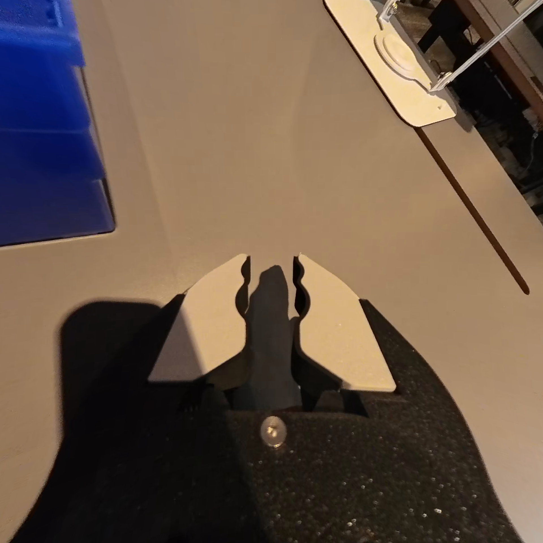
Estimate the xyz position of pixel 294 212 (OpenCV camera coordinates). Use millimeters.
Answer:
(19, -49, 189)

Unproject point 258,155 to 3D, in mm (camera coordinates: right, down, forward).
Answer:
(-11, -97, 191)

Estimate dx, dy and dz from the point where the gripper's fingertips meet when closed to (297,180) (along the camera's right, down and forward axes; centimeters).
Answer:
(2.4, -6.9, 5.7)

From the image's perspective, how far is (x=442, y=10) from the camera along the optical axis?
1.108m

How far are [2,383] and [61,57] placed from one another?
0.129 meters

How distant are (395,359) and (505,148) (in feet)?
12.712

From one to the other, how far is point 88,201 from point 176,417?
4.02 inches

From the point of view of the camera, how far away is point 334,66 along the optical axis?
27.4cm

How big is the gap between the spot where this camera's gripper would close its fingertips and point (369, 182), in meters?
0.161

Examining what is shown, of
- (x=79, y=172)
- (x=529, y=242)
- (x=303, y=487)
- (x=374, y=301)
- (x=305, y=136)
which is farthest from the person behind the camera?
(x=529, y=242)

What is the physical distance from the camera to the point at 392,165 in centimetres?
26.1

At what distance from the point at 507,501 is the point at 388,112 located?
406 mm

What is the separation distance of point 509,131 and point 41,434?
1.847m

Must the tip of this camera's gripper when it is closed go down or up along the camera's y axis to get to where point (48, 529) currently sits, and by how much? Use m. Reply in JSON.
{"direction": "down", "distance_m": 0.055}

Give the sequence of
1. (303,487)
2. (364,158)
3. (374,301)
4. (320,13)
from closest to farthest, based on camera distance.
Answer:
1. (303,487)
2. (374,301)
3. (364,158)
4. (320,13)

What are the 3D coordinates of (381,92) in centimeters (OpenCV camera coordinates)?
(14.4, -23.5, 29.9)

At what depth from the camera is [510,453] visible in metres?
0.200

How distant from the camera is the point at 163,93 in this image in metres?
0.174

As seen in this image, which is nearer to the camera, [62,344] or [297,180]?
[62,344]

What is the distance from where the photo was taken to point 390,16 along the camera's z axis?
346 mm

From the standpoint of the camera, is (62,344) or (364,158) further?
(364,158)

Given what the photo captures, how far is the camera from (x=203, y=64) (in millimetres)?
198

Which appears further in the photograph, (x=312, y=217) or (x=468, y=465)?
(x=312, y=217)

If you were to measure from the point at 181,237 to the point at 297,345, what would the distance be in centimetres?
11.1

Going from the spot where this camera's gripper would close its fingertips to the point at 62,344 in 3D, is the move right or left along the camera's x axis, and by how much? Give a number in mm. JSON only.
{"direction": "left", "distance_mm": 101}

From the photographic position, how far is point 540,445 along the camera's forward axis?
0.713 feet

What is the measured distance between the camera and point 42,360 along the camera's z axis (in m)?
0.107
